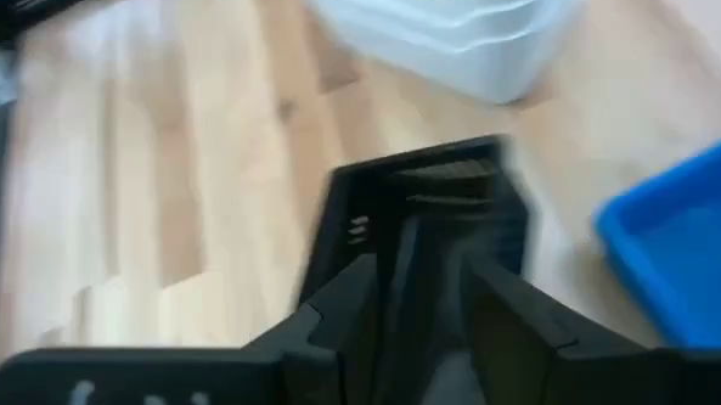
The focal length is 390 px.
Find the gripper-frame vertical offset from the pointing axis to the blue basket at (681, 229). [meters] Move the gripper 0.042 m down.
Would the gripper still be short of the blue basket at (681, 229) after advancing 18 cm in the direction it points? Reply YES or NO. NO
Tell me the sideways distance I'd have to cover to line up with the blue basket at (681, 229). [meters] Just about 0.172 m right.
